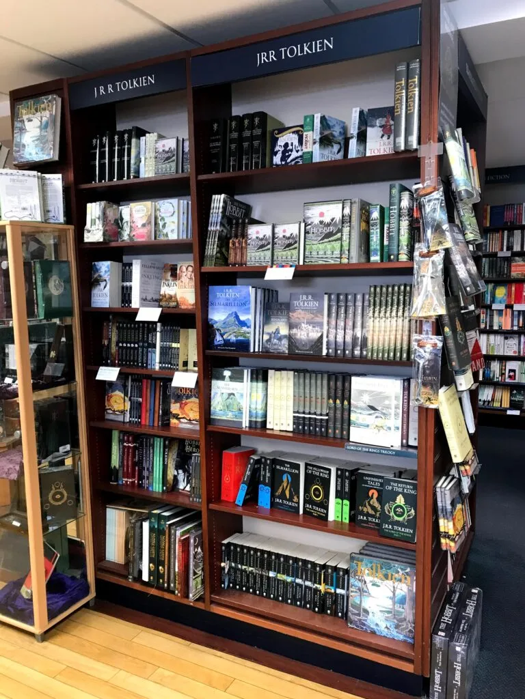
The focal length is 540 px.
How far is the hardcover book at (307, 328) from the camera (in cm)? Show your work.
Endpoints: (308, 292), (307, 355)
True size ≈ 26.7 cm
Size in the image = √((308 - 307)² + (355 - 292)²) = 63 px
Depth = focal length × true size / size in the image = 540 × 26.7 / 63 = 228.9 cm
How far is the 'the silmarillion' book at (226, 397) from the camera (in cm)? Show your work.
Endpoints: (230, 367), (228, 426)
True size ≈ 27.0 cm
Size in the image = √((230 - 228)² + (426 - 367)²) = 59 px
Depth = focal length × true size / size in the image = 540 × 27.0 / 59 = 247.1 cm
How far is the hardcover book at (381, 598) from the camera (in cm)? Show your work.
Endpoints: (381, 557), (381, 636)
True size ≈ 32.4 cm
Size in the image = 636 - 557 = 79 px
Depth = focal length × true size / size in the image = 540 × 32.4 / 79 = 221.5 cm
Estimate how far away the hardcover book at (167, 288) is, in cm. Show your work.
Endpoints: (168, 263), (168, 307)
True size ≈ 21.7 cm
Size in the image = 307 - 263 = 44 px
Depth = focal length × true size / size in the image = 540 × 21.7 / 44 = 266.3 cm
